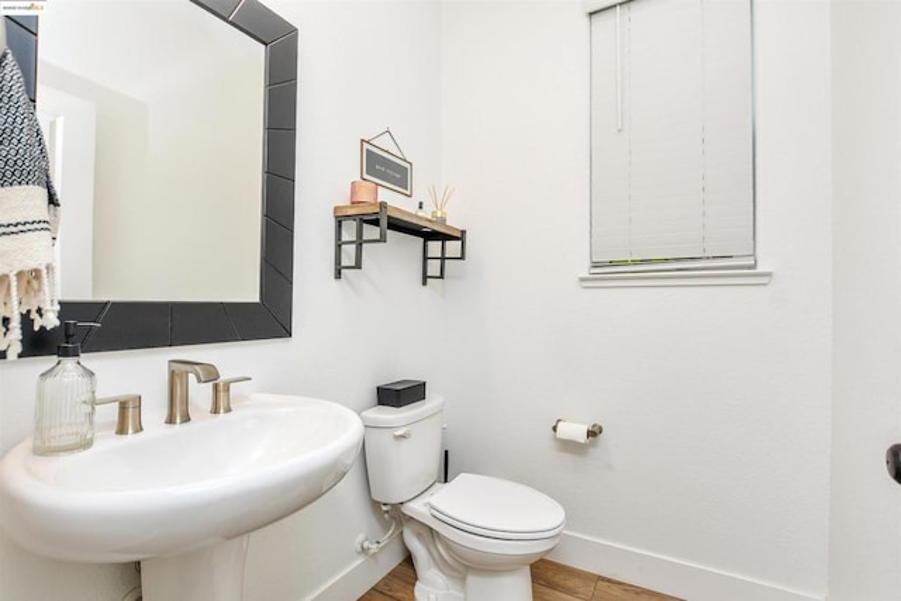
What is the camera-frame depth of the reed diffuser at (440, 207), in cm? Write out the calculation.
Edges: (446, 185), (438, 221)
Actual size across the view ≈ 17.8 cm
Size in the image = √((446 - 438)² + (221 - 185)²) = 37 px
Focal length ≈ 430 px
Depth = focal length · actual size / size in the image = 430 · 17.8 / 37 = 206.9 cm
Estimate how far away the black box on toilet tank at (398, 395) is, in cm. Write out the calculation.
Edges: (376, 398), (426, 388)
Actual size across the view ≈ 18.5 cm
Size in the image = √((426 - 376)² + (398 - 388)²) = 51 px
Depth = focal length · actual size / size in the image = 430 · 18.5 / 51 = 156.0 cm
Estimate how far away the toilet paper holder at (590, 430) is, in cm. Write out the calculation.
Edges: (552, 426), (603, 431)
Actual size across the view ≈ 19.7 cm
Size in the image = √((603 - 552)² + (431 - 426)²) = 51 px
Depth = focal length · actual size / size in the image = 430 · 19.7 / 51 = 166.1 cm
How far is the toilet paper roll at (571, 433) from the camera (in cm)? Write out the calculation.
Edges: (554, 431), (588, 437)
Actual size across the view ≈ 13.3 cm
Size in the image = √((588 - 554)² + (437 - 431)²) = 35 px
Depth = focal length · actual size / size in the image = 430 · 13.3 / 35 = 163.4 cm
